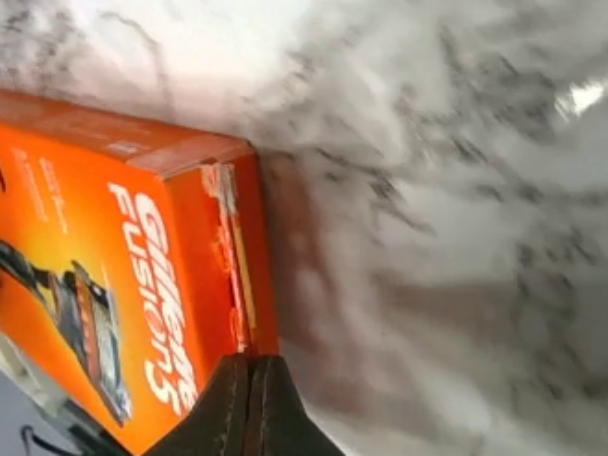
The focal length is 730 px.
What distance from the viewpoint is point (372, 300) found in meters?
0.156

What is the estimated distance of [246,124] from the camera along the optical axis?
157mm

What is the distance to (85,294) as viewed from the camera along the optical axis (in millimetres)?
206

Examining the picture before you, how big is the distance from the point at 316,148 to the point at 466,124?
0.127ft

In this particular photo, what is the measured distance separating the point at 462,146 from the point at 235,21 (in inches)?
2.11

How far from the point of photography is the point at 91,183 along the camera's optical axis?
6.90 inches

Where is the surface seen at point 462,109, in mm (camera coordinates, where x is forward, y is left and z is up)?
(109, -23, 17)

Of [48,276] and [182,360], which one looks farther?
[48,276]

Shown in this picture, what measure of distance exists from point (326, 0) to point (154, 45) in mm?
64

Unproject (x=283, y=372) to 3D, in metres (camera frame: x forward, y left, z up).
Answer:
(0.132, 0.004, -0.026)

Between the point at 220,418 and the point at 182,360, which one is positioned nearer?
the point at 220,418

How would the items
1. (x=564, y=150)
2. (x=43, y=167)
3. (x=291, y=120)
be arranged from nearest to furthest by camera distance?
(x=564, y=150), (x=291, y=120), (x=43, y=167)

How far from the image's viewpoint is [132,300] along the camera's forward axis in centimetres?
18.1

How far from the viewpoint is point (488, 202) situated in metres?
0.115

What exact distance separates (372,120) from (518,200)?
29mm

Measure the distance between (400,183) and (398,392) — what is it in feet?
0.198

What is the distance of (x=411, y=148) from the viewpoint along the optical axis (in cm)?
12.2

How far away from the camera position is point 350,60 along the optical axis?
0.122 meters

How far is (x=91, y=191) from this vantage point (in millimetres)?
177

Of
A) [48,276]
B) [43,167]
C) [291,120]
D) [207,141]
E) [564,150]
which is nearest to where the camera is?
[564,150]

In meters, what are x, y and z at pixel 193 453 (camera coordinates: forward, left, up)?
(0.091, 0.014, -0.029)

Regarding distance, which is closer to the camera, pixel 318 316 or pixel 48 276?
pixel 318 316

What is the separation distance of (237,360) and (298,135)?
4.6 cm
